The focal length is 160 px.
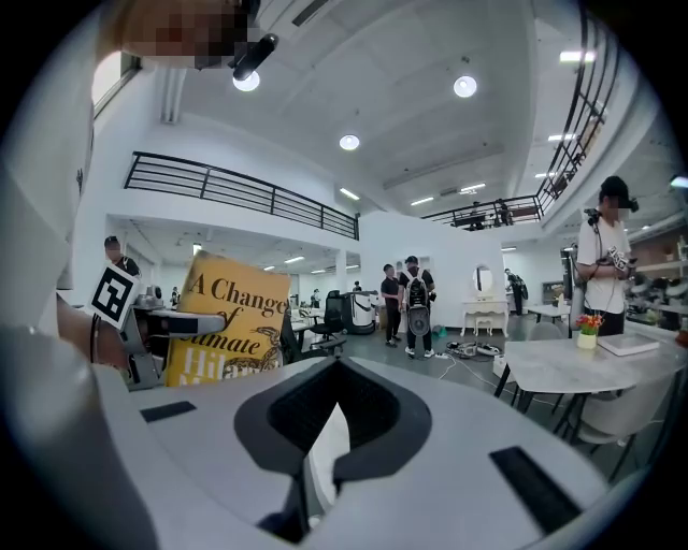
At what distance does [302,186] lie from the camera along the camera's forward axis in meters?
4.09

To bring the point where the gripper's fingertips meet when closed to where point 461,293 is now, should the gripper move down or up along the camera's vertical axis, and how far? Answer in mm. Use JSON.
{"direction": "down", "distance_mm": 316}

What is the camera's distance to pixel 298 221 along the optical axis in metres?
3.72

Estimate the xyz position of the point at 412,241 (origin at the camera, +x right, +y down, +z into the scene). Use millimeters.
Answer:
(1892, -983, 4076)

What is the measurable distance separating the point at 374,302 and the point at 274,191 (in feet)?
12.43

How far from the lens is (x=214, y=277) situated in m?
0.20

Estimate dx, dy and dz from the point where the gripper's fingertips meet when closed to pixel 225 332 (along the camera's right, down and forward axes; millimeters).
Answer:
(-157, 24, 88)

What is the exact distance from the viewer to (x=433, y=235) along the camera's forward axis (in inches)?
146.49

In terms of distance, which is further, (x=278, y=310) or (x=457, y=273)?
(x=457, y=273)

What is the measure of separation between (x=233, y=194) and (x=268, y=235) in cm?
115.4

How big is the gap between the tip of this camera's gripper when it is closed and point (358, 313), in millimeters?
3773

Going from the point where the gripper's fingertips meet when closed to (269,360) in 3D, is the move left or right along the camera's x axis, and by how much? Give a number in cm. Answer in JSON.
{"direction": "left", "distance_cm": 10.5}

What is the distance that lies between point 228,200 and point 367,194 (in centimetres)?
501.4

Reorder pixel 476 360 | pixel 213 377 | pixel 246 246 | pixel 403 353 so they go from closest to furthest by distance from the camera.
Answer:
pixel 213 377, pixel 476 360, pixel 403 353, pixel 246 246

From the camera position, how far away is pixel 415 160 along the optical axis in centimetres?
513.7

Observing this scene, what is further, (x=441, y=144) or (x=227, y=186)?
(x=441, y=144)

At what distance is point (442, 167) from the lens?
5029 millimetres

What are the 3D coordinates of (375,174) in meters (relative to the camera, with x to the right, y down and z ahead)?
(1.462, -4.430, 6.174)

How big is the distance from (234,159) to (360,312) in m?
4.60

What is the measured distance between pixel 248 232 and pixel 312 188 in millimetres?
2419

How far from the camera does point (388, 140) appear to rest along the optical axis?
4.32 meters

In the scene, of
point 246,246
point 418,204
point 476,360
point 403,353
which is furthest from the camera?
point 418,204

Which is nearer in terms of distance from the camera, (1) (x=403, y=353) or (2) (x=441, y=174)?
(1) (x=403, y=353)

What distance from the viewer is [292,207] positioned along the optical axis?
3793mm

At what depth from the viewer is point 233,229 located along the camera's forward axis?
2682 mm

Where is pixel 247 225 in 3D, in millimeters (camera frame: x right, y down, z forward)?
(-1847, -1043, 2855)

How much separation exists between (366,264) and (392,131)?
4.43 m
